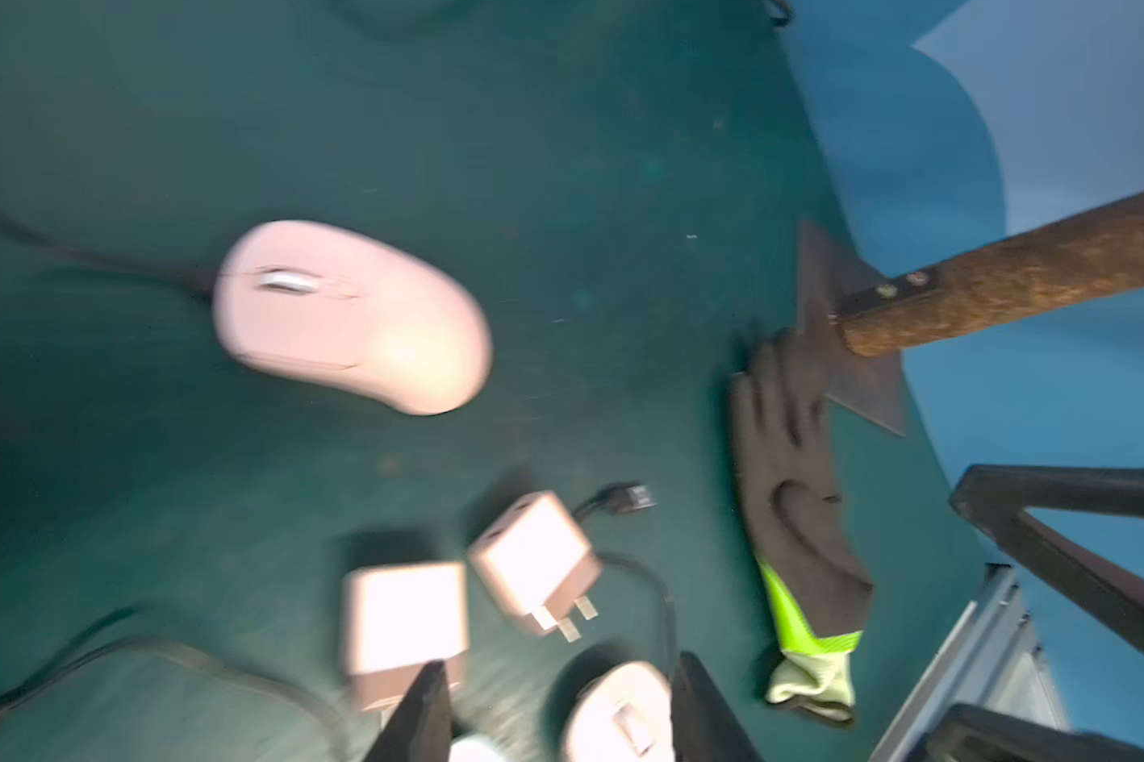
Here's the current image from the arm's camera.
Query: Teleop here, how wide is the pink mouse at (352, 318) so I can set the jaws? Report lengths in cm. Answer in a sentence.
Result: In reality, the pink mouse at (352, 318) is 6 centimeters wide.
